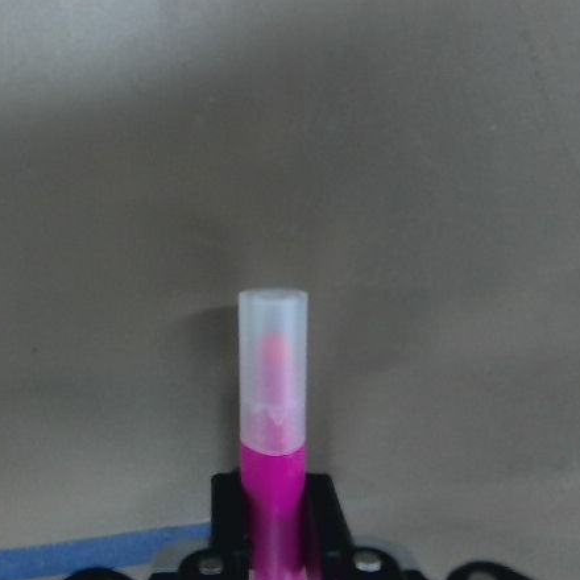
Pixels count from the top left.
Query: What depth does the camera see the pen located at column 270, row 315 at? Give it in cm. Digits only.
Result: 13.7
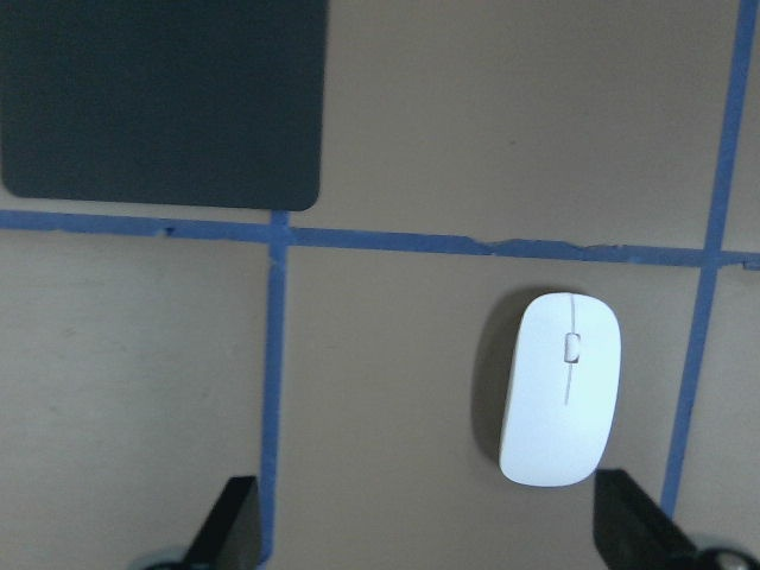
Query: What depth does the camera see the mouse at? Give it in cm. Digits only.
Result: 28.4
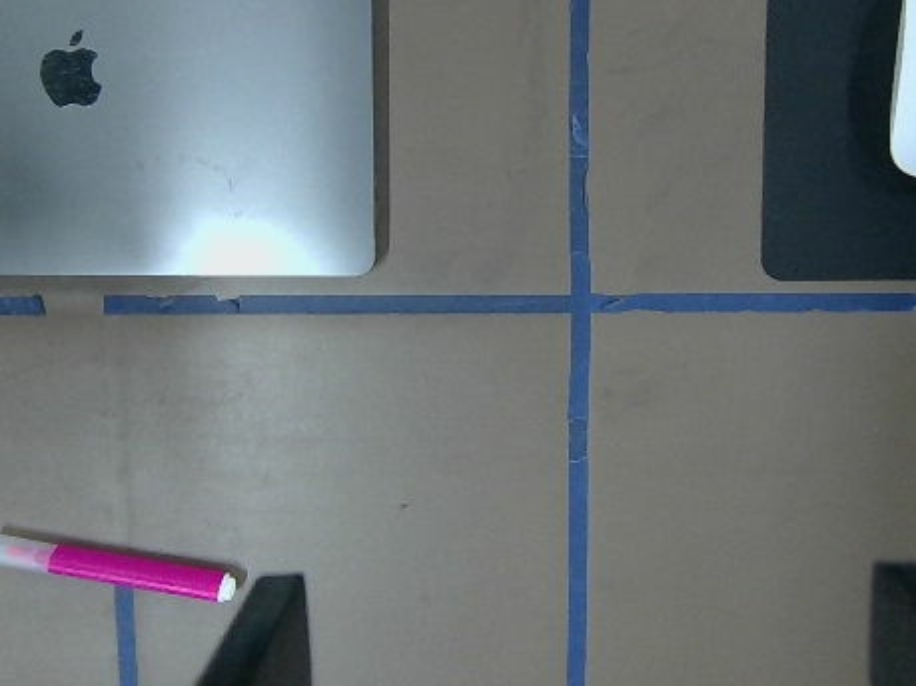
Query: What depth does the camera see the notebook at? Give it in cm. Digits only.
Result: 45.9
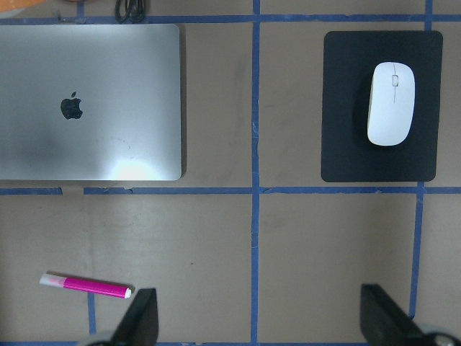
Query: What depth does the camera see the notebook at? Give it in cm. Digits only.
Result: 45.9
